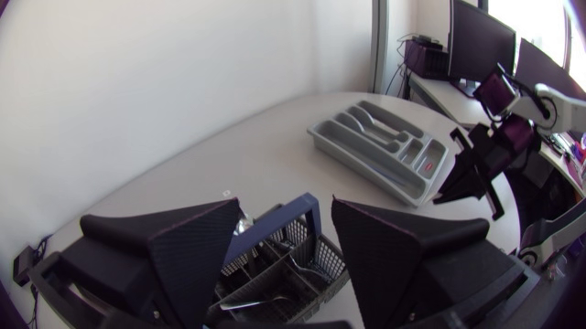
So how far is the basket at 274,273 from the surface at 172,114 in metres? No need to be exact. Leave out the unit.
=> 0.56
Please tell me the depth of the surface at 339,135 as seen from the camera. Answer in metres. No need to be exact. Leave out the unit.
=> 0.59
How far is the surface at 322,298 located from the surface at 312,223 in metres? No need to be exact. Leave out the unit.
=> 0.10
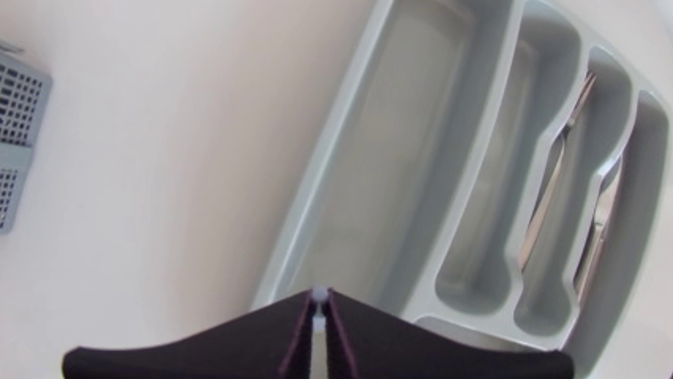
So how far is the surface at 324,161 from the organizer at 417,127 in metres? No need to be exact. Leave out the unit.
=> 0.09
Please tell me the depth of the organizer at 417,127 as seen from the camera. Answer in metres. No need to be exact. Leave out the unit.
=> 0.25
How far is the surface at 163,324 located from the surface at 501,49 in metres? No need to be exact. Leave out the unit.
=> 0.30
